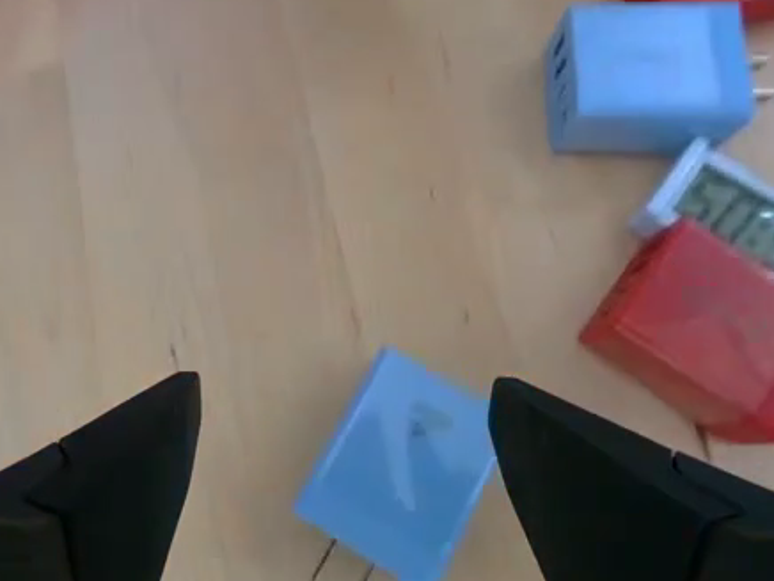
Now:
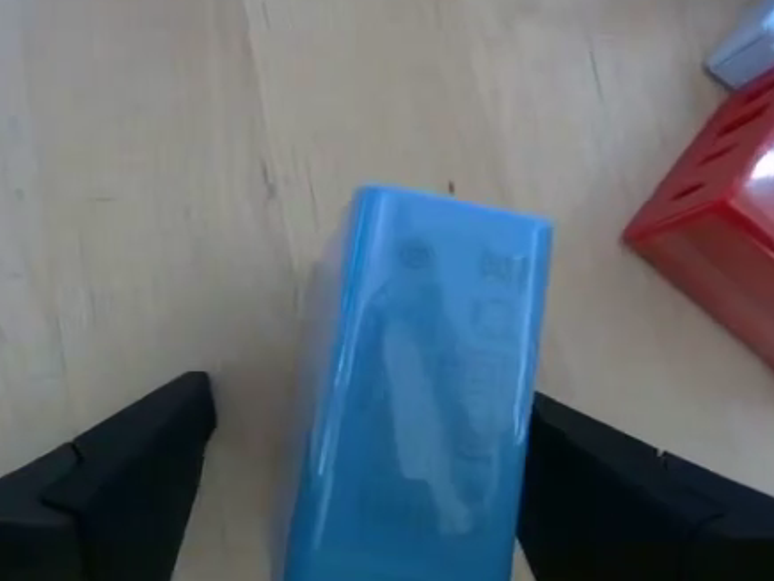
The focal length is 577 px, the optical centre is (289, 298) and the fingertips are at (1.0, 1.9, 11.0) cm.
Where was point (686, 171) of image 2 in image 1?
[612, 297]
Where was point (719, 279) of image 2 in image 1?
[639, 367]
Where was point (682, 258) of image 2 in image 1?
[613, 353]
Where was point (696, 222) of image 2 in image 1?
[610, 336]
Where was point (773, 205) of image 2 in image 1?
[647, 329]
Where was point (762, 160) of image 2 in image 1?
[637, 301]
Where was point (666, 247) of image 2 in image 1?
[602, 347]
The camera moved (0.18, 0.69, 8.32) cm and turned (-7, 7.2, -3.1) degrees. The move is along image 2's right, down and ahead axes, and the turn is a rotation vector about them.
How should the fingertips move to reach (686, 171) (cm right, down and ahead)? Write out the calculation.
Same point in image 1: (612, 297)
Lens distortion: small
With the camera's turn undone = (612, 297) rotated by (7, -7.2, 3.1) degrees = (526, 243)
Shift in x = 526 - 686 = -160 px
Pixels from centre = 526 - 289 = 237 px
Depth = (focal length · move right - pixels from centre · move ahead) / shift = (577 · 0.18 - 237 · 8.32) / (-160) = (103.86 - 1971.84) / (-160) = -1867.98 / (-160) = 11.7 cm
Right of the camera ≈ 8.2 cm
Down from the camera ≈ -2.6 cm
From the fingertips = (right, down, depth) - fingertips = (8.2, -2.6, 11.7) - (1.0, 1.9, 11.0) = (7.2, -4.5, 0.7) cm
If I closed now, would that point be between the fingertips? no
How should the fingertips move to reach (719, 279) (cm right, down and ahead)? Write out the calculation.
Same point in image 1: (639, 367)
Lens distortion: small
With the camera's turn undone = (639, 367) rotated by (7, -7.2, 3.1) degrees = (542, 310)
Shift in x = 542 - 719 = -177 px
Pixels from centre = 542 - 289 = 253 px
Depth = (focal length · move right - pixels from centre · move ahead) / shift = (577 · 0.18 - 253 · 8.32) / (-177) = (103.86 - 2104.96) / (-177) = -2001.1 / (-177) = 11.3 cm
Right of the camera ≈ 8.6 cm
Down from the camera ≈ -0.4 cm
From the fingertips = (right, down, depth) - fingertips = (8.6, -0.4, 11.3) - (1.0, 1.9, 11.0) = (7.6, -2.3, 0.3) cm
If I closed now, would that point be between the fingertips? no
